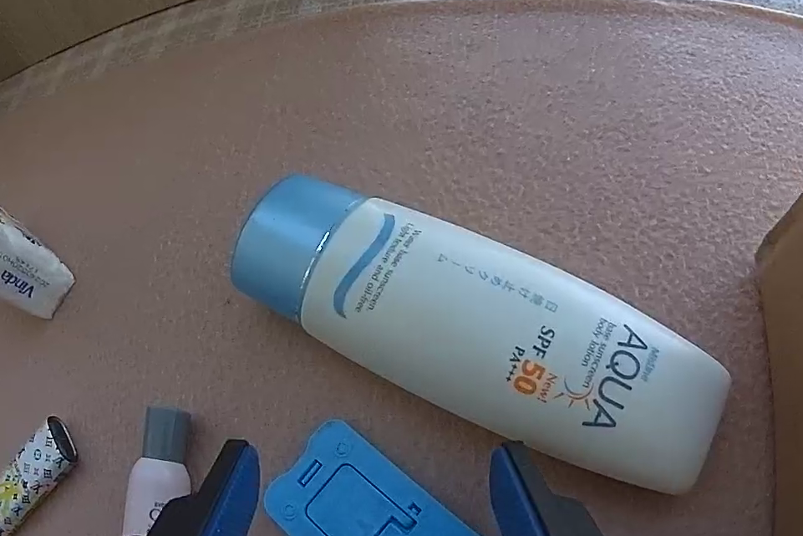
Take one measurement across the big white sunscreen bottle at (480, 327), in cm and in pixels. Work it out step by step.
True size: about 4.3 cm
Edges: (444, 407), (516, 251)
Size in pixels = sqrt((516 - 444)^2 + (407 - 251)^2) = 172 px
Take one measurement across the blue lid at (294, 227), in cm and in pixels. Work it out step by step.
True size: about 4.0 cm
Edges: (256, 299), (321, 180)
Size in pixels = sqrt((321 - 256)^2 + (299 - 180)^2) = 136 px
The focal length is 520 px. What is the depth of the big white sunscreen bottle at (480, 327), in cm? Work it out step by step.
Depth = focal length * true size / size in pixels = 520 * 4.3 / 172 = 13.0 cm
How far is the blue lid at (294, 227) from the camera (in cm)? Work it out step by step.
Depth = focal length * true size / size in pixels = 520 * 4.0 / 136 = 15.3 cm
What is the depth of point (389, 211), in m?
0.140
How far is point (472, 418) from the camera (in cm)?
12.6
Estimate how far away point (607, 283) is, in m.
0.142
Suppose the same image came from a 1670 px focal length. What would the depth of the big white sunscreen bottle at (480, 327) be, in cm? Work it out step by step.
Depth = focal length * true size / size in pixels = 1670 * 4.3 / 172 = 41.8 cm
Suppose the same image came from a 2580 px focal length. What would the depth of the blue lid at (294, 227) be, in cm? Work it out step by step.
Depth = focal length * true size / size in pixels = 2580 * 4.0 / 136 = 75.9 cm
